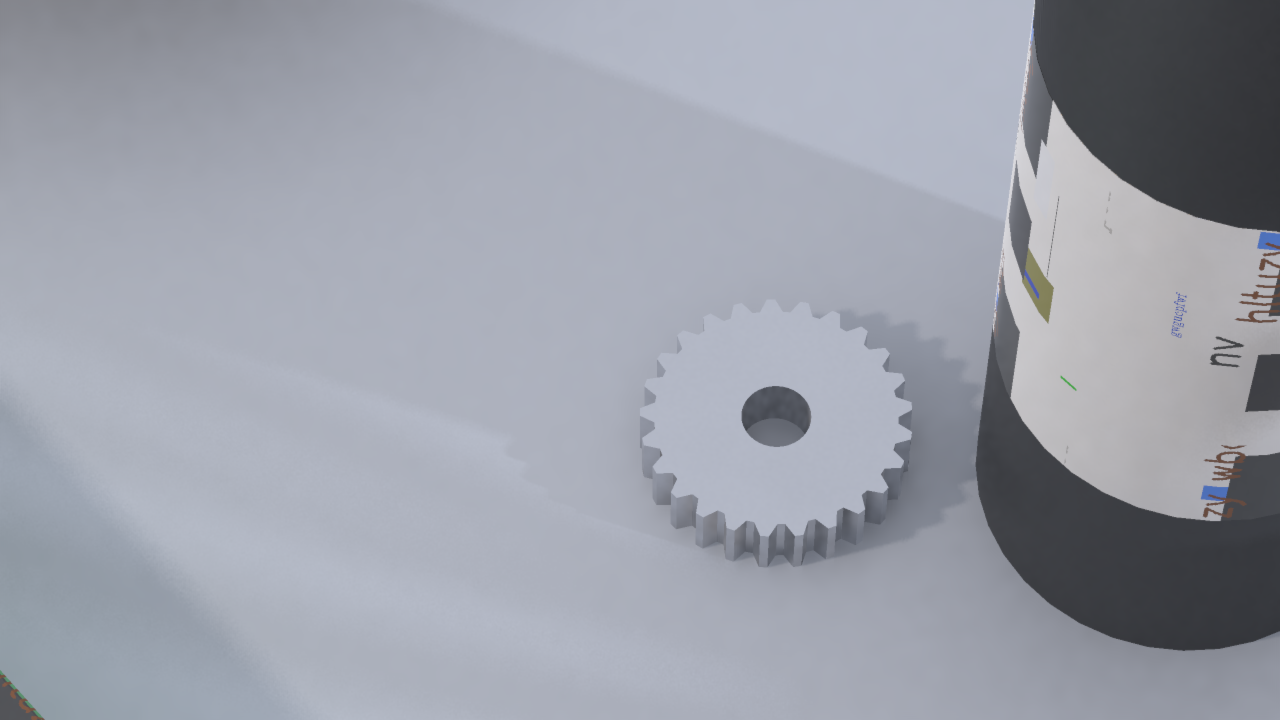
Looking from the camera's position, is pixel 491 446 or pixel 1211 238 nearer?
pixel 1211 238

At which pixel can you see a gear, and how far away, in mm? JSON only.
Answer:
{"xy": [753, 475], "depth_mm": 655}

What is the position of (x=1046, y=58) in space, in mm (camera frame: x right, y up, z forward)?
(51, 38, 560)

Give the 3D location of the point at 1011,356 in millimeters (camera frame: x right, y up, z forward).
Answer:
(51, 0, 619)

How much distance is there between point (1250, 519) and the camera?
0.617 meters

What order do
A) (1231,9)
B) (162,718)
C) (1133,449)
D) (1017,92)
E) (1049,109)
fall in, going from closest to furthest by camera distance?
(1231,9), (1049,109), (1133,449), (162,718), (1017,92)

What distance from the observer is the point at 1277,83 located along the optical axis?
20.81 inches

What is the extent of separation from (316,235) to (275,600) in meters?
0.063

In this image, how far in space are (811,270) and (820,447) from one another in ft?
0.124

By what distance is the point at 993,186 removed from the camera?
0.692 metres

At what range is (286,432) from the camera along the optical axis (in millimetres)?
670

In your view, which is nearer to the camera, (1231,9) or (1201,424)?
(1231,9)

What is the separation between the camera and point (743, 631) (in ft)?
2.143

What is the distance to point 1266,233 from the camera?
55.3cm

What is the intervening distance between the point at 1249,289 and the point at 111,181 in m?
0.205

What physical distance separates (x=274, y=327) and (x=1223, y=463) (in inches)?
6.11

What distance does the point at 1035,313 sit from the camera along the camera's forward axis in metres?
0.601

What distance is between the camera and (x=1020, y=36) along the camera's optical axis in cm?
70.6
